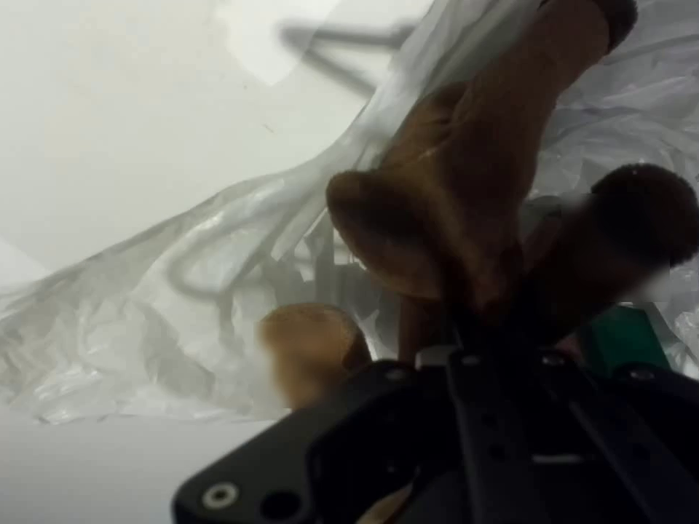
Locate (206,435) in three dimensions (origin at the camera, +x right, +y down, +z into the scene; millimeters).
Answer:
(-104, 127, 396)

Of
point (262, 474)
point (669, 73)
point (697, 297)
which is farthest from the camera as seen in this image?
point (697, 297)

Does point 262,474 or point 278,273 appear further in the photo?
point 278,273

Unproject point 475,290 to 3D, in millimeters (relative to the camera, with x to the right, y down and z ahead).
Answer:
(34, 8, 144)

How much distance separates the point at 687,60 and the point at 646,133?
3.0 centimetres

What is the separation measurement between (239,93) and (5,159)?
0.137 meters

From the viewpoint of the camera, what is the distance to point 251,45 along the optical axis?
24.1 cm

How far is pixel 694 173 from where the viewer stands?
0.215 metres

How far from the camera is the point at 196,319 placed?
0.745 feet

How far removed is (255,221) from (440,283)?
0.100 m

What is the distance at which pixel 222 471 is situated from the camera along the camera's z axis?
9.2cm

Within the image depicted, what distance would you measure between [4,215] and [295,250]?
0.196 m

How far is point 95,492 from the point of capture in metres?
0.463

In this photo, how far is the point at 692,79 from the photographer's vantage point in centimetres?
20.5

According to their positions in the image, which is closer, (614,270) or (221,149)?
(614,270)

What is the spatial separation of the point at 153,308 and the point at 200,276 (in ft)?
0.076

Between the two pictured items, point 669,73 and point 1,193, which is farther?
point 1,193

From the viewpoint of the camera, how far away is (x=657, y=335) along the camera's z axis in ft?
0.762

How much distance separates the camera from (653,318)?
23.2cm

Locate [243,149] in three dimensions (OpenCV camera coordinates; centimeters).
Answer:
(-5.2, -5.6, 26.9)

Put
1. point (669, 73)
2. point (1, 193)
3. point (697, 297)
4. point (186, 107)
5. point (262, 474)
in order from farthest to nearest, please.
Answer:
1. point (1, 193)
2. point (186, 107)
3. point (697, 297)
4. point (669, 73)
5. point (262, 474)

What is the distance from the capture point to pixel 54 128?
279mm

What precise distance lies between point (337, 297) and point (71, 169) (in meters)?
0.167
